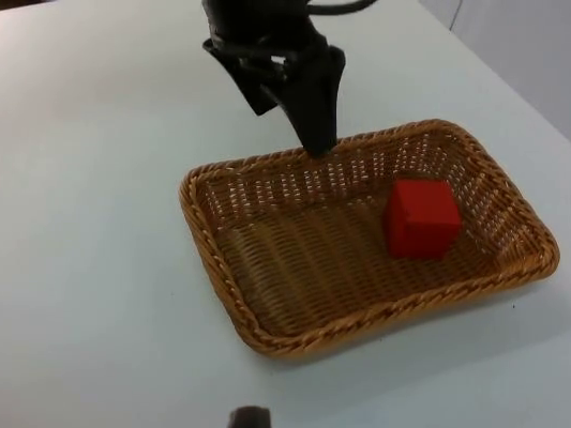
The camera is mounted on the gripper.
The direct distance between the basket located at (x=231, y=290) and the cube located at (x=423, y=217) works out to 180 mm.
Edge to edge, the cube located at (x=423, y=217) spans 67 mm.
